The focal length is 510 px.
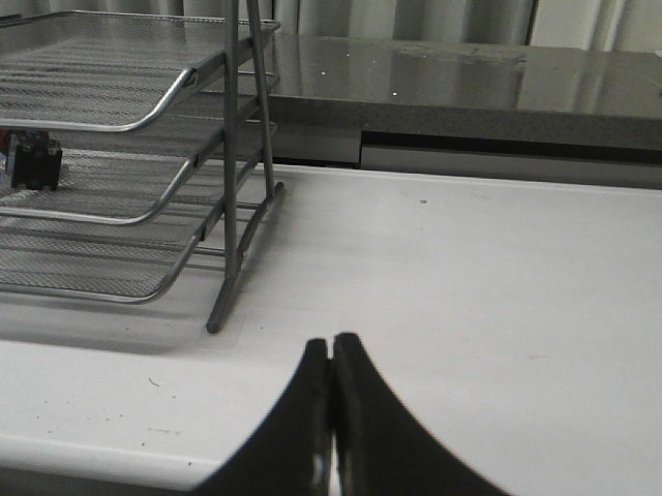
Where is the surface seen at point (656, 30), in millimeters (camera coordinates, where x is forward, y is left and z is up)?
(1059, -679, 425)

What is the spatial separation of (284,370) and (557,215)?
39.1 cm

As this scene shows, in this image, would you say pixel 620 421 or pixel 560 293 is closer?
pixel 620 421

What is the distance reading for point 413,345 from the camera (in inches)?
15.15

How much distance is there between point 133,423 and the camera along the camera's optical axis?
1.029 feet

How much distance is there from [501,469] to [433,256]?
0.770 feet

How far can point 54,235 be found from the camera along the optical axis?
48.6cm

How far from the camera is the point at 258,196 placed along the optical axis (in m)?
0.577

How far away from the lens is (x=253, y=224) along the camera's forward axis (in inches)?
19.82

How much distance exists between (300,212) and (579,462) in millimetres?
363

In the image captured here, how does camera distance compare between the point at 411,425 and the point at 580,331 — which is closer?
the point at 411,425

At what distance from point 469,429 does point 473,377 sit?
46 mm

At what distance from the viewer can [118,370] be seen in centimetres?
35.2

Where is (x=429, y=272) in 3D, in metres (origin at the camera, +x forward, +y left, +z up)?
(0.475, -0.095, -0.034)

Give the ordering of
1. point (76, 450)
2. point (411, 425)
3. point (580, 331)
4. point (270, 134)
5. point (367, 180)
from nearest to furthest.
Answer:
point (411, 425), point (76, 450), point (580, 331), point (270, 134), point (367, 180)

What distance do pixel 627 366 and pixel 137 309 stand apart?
374mm

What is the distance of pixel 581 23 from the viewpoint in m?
1.059

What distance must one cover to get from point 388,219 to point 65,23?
42.0 cm

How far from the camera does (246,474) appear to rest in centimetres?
6.5

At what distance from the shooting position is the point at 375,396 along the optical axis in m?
0.085

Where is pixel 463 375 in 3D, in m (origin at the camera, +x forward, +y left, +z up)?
(0.359, -0.096, -0.098)

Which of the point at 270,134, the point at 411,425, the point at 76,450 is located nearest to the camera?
the point at 411,425

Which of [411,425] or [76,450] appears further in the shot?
[76,450]
